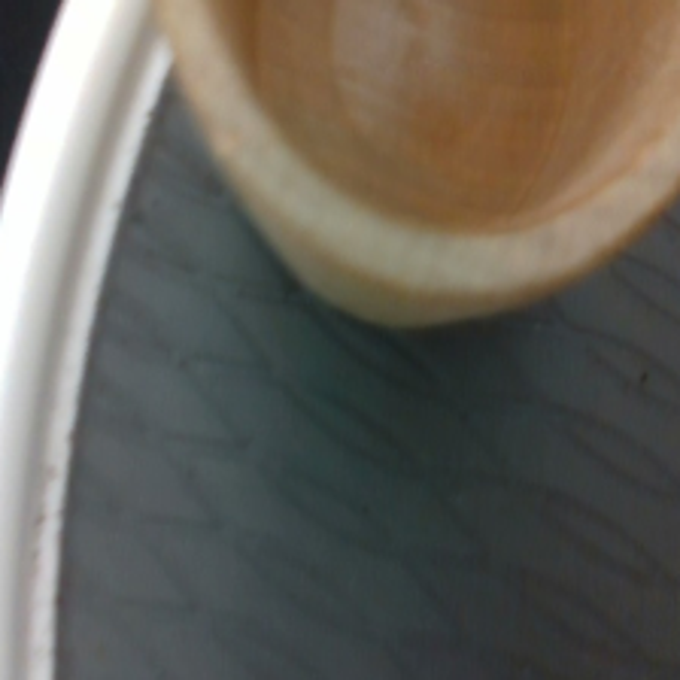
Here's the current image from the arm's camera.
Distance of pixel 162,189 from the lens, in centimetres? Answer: 13.3
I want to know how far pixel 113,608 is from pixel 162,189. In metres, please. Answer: 0.050
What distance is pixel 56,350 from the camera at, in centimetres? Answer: 12.8
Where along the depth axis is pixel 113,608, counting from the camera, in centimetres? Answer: 13.1
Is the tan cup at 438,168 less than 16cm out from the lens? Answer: yes
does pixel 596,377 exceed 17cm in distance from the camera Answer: no
